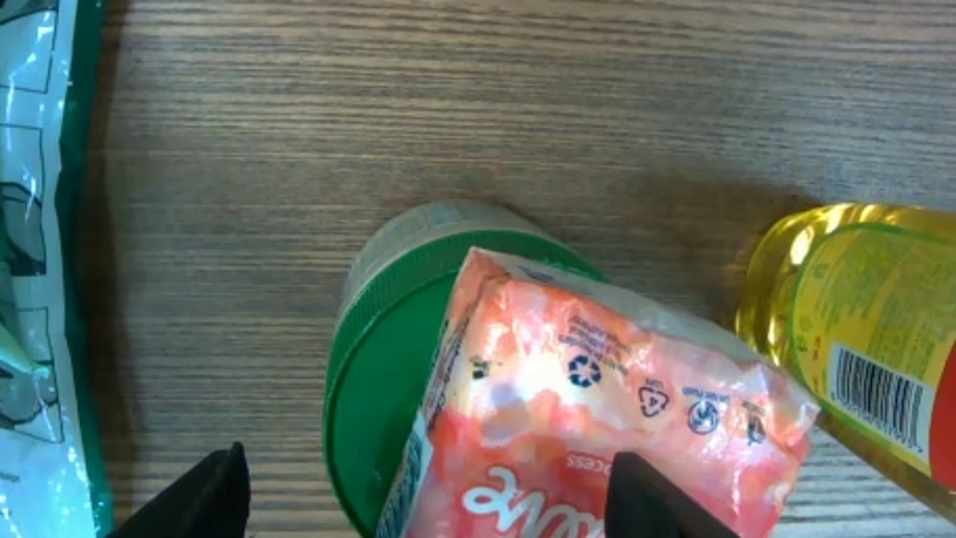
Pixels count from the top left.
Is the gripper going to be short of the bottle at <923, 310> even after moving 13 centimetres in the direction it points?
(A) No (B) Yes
A

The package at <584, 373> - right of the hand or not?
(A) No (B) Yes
B

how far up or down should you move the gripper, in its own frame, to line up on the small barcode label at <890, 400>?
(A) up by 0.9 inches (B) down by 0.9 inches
B

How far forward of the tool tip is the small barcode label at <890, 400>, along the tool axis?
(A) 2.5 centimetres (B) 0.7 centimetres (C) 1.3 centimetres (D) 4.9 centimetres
D

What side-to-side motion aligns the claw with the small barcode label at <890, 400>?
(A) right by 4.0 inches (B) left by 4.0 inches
A

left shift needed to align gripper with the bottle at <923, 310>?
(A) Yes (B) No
B

